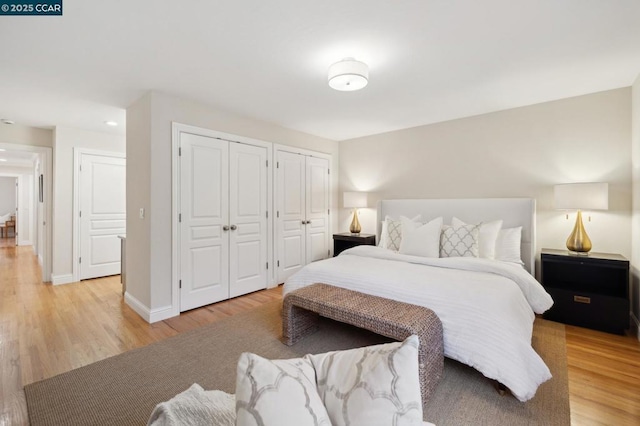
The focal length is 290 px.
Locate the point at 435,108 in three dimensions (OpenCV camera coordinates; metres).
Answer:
(1.41, -1.27, 3.49)

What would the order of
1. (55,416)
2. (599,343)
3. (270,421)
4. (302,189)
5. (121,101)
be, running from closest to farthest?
1. (270,421)
2. (55,416)
3. (599,343)
4. (121,101)
5. (302,189)

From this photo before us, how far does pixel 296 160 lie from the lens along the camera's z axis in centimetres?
448

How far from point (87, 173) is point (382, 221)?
472 cm

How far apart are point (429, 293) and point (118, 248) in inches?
200

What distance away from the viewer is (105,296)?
3.78 metres

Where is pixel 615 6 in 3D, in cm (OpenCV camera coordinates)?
(176, -123, 171)

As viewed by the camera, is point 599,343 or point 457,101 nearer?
point 599,343

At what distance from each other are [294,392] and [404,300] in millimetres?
1631

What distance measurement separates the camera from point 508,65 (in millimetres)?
2422

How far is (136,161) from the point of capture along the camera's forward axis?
3.23 metres

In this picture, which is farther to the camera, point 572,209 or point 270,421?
point 572,209

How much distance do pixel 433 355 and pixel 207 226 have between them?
272 cm

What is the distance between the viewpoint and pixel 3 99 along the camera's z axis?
3176mm

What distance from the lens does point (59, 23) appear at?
6.09 ft

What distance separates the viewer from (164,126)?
3.05 m

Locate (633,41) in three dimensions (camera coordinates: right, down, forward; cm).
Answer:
(227, -124, 207)

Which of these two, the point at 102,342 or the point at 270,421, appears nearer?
the point at 270,421

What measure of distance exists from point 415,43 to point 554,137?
7.48 ft

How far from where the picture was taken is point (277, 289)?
4145mm

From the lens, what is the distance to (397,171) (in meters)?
4.48

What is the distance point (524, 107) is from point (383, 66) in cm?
210

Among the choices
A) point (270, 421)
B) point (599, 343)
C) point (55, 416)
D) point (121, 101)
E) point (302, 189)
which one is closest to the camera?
point (270, 421)
